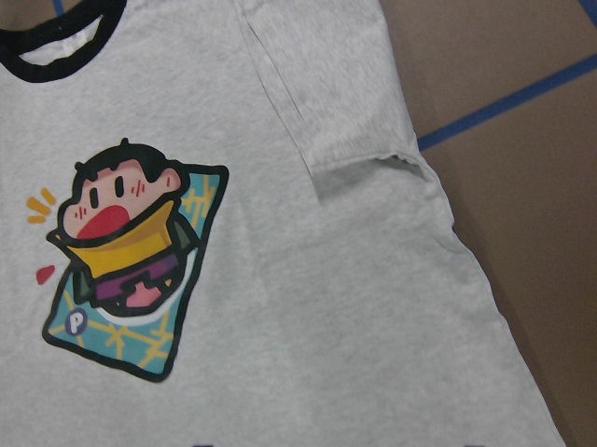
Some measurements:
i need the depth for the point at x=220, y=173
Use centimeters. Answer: 35.9 centimetres.
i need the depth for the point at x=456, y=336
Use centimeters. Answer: 29.3 centimetres.
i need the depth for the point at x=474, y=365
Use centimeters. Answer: 28.7 centimetres.
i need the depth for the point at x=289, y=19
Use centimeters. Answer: 35.9 centimetres.
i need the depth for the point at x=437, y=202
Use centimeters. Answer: 30.8 centimetres.
